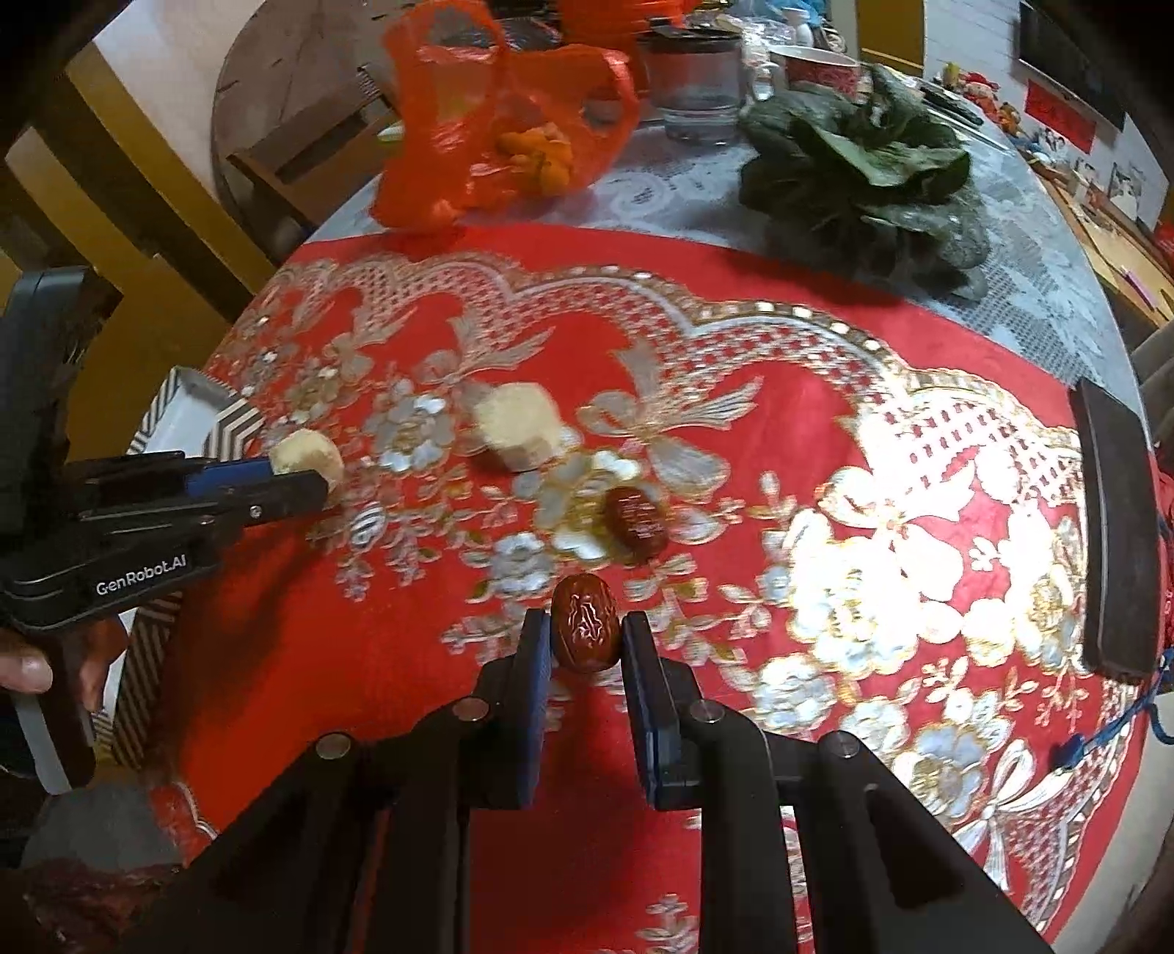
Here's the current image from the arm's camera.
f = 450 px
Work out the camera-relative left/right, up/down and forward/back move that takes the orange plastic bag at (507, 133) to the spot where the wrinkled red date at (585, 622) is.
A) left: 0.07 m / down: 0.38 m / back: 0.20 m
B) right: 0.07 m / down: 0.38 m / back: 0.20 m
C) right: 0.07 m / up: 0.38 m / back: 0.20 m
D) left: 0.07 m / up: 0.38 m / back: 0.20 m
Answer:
B)
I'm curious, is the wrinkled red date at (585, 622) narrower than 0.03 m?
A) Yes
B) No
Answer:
A)
